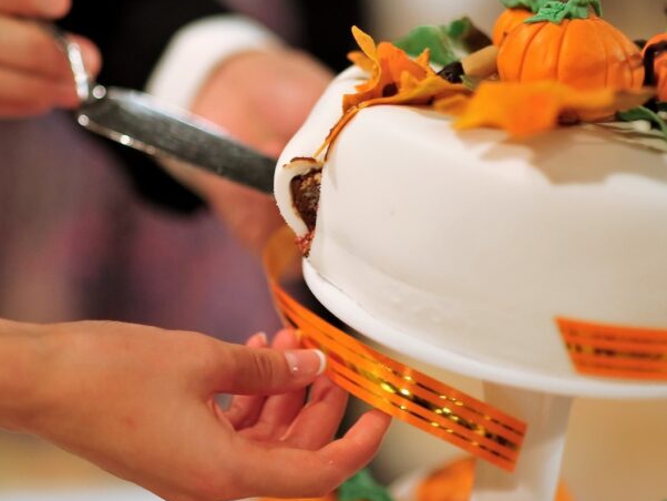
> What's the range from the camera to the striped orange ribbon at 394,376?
0.537 m.
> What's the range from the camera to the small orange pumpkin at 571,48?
0.524 m.
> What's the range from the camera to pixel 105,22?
0.939 m.
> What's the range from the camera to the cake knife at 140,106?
0.729 m.
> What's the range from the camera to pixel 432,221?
0.521 m.
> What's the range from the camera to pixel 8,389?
0.510 m.
